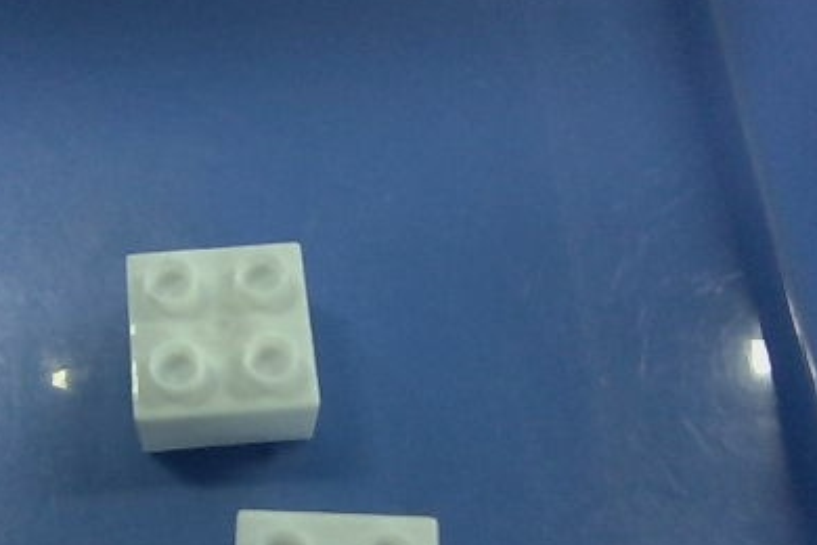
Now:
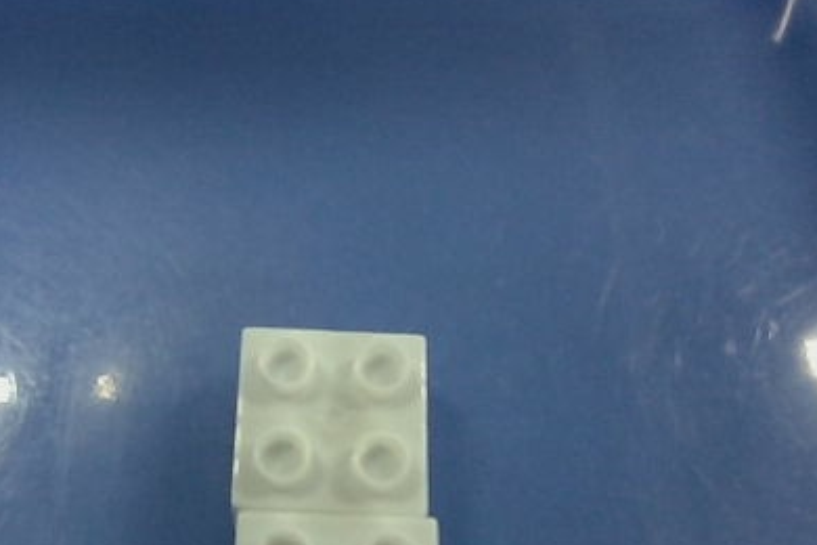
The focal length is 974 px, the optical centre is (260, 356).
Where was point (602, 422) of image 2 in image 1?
[482, 329]
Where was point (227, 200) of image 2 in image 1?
[134, 125]
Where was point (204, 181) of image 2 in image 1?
[112, 107]
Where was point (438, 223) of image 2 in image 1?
[335, 147]
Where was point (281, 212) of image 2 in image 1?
[185, 137]
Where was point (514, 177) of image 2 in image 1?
[407, 104]
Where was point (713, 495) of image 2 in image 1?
[583, 395]
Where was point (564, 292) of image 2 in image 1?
[451, 211]
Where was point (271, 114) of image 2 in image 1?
[177, 45]
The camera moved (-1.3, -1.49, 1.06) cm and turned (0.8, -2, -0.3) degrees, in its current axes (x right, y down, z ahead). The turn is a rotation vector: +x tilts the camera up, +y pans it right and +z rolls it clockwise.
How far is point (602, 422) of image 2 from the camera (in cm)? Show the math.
In image 1: (482, 329)
Lens distortion: small
Corrected for the turn = (482, 329) rotated by (-0.8, 2, 0.3) degrees = (518, 344)
Shift in x = 518 − 602 = -84 px
Pixels from centre = 518 − 260 = 258 px
Depth = (focal length × move right − pixels from centre × move ahead) ÷ shift = (974 × (-1.3) − 258 × 1.06) ÷ (-84) = (-1266.2 − 273.48) ÷ (-84) = -1539.68 ÷ (-84) = 18.3 cm
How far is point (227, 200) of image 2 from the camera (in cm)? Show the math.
In image 1: (134, 125)
Lens distortion: small
Corrected for the turn = (134, 125) rotated by (-0.8, 2, 0.3) degrees = (170, 140)
Shift in y = 140 − 200 = -60 px
Pixels from centre = 140 − 356 = -216 px
Depth = (focal length × move down − pixels from centre × move ahead) ÷ shift = (974 × (-1.49) − (-216) × 1.06) ÷ (-60) = (-1451.26 − (-228.96)) ÷ (-60) = -1222.3 ÷ (-60) = 20.4 cm
